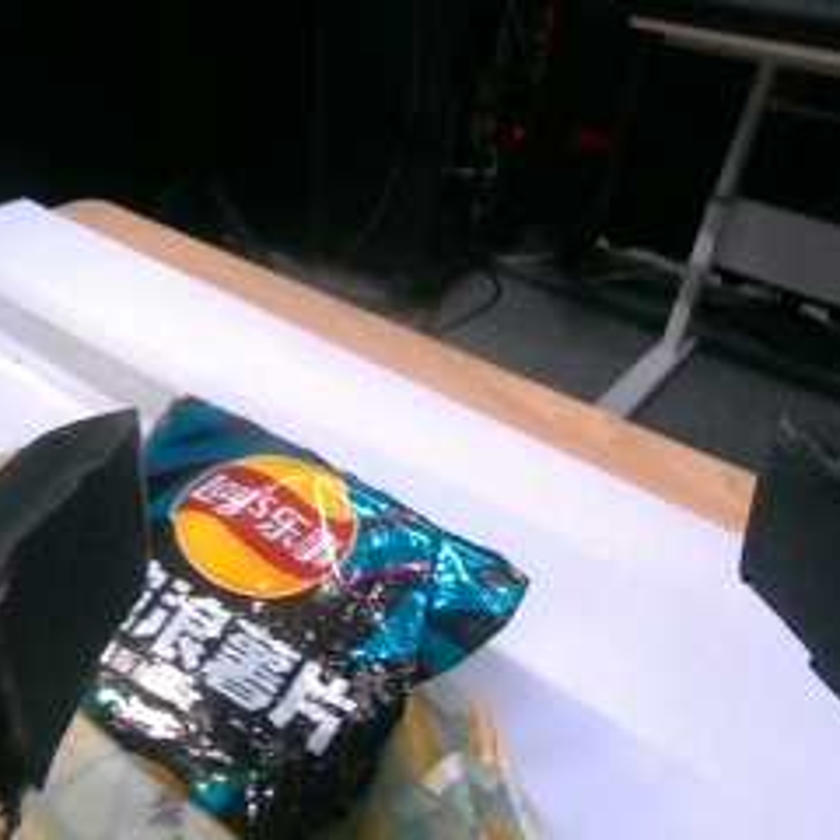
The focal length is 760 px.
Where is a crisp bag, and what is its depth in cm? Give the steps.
Location: (316, 603)
Opposite edges: (185, 789), (355, 479)
Size in the image = √((355 - 185)² + (789 - 479)²) = 354 px
True size ≈ 10.6 cm
Distance from the camera = focal length × true size / size in the image = 760 × 10.6 / 354 = 22.8 cm
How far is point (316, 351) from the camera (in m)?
0.520
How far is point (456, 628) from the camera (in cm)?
24.2
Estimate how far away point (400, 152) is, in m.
1.564
